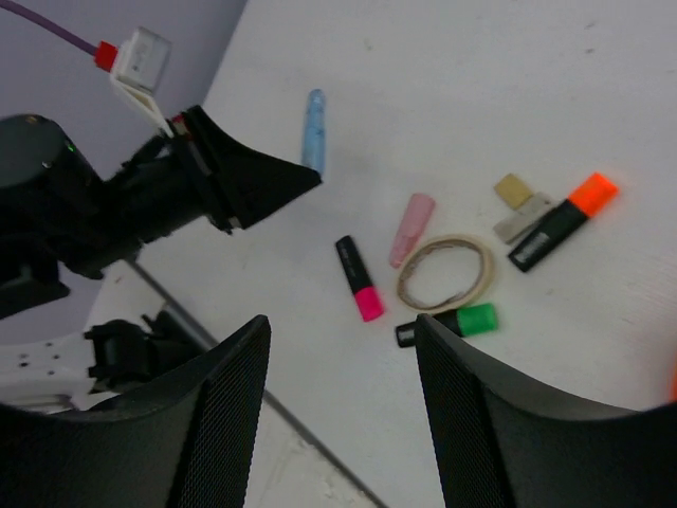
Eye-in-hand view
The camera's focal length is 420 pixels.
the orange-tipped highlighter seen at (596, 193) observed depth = 35cm
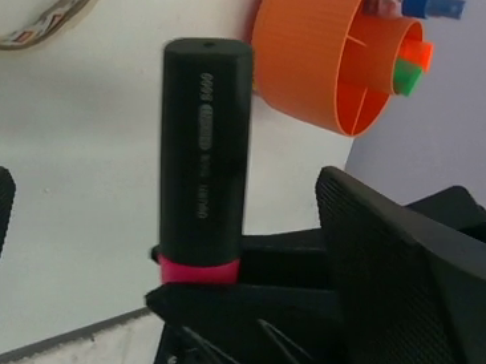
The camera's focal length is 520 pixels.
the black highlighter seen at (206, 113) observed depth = 14cm
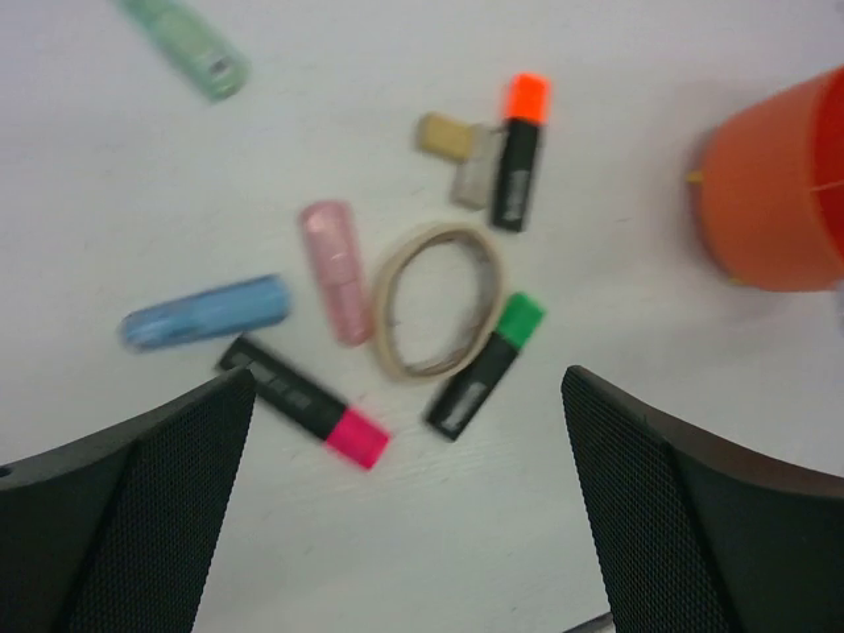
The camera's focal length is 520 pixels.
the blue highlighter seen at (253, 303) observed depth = 28cm
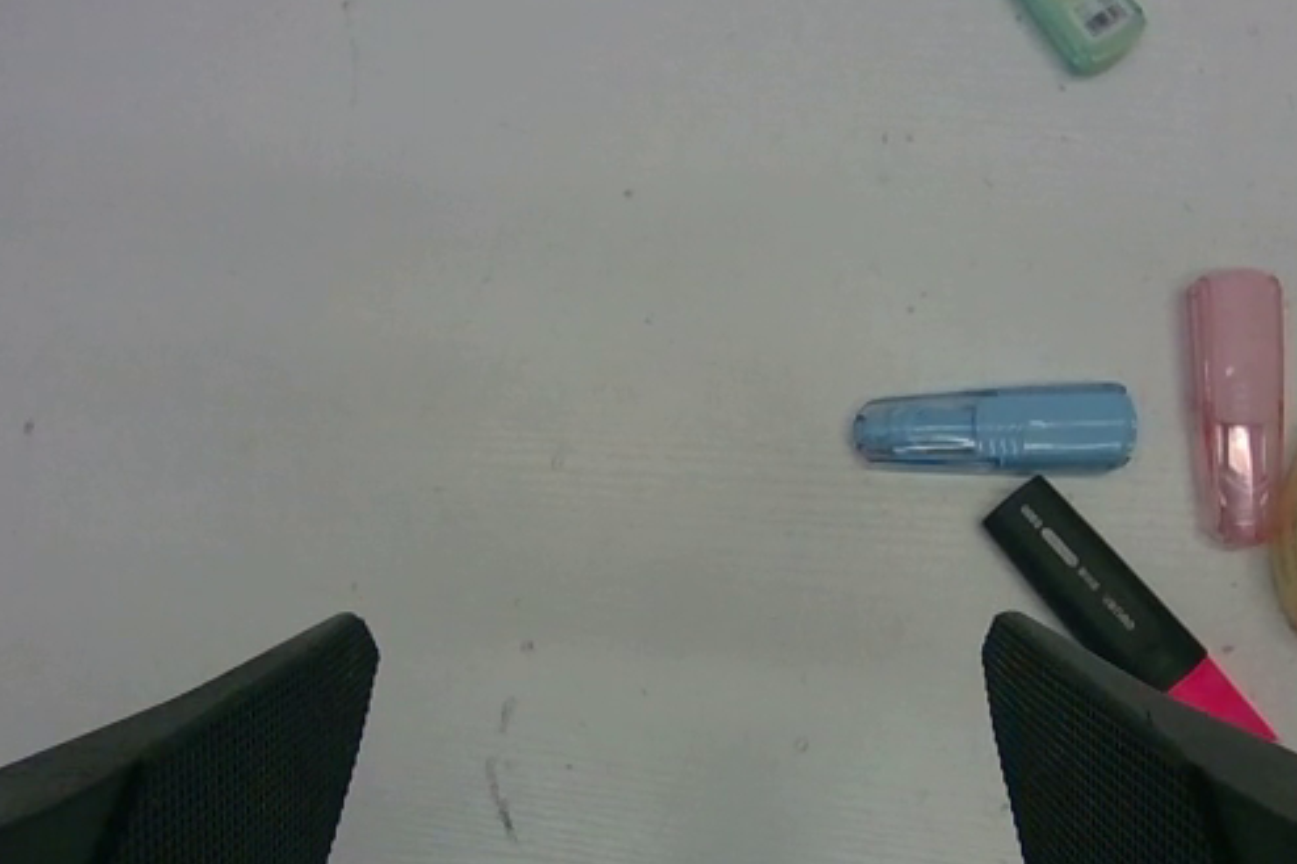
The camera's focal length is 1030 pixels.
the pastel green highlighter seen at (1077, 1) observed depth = 33cm
